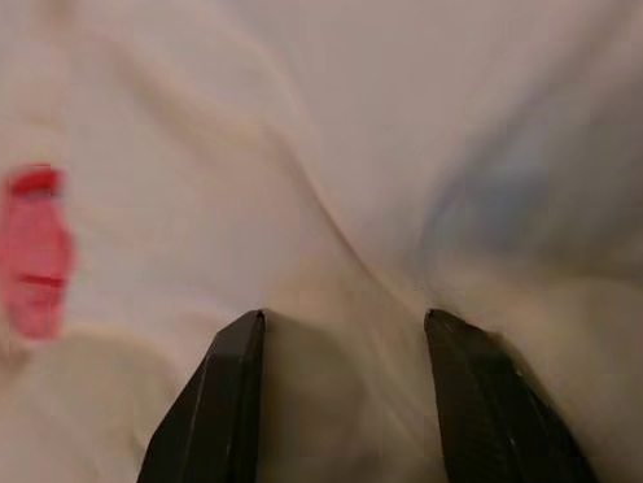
**Question:** How far does the camera sit from the surface at (480, 346) (cm)? No need to be exact. Format: JSON
**Answer:** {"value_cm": 9}

**Question:** which one is more distant the surface at (371, 442) or the surface at (503, 479)
Format: JSON
**Answer:** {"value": "surface at (371, 442)"}

**Question:** distance from camera to the surface at (348, 443) (cm)? No need to be exact. Format: JSON
**Answer:** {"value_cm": 10}

**Question:** Would the surface at (445, 157) be more than 5 cm from the camera in this shot? Format: JSON
**Answer:** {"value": true}

**Question:** What depth would a depth sensor at the camera report for the surface at (335, 275) (cm)? No need to be exact. Format: JSON
**Answer:** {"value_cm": 11}

**Question:** How far is the surface at (272, 216) from me, looking through this camera (cm)? No need to be exact. Format: JSON
**Answer:** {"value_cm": 11}

